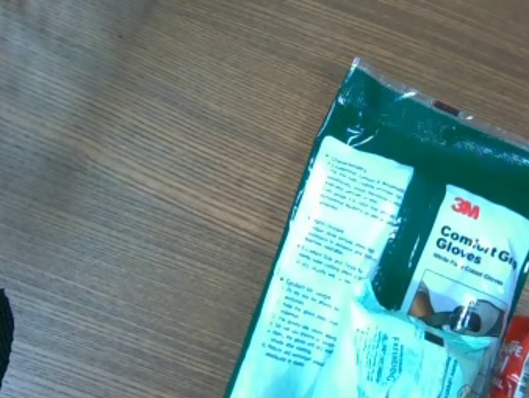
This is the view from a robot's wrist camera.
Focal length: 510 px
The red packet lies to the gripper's right.
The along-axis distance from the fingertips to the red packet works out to 102 mm.
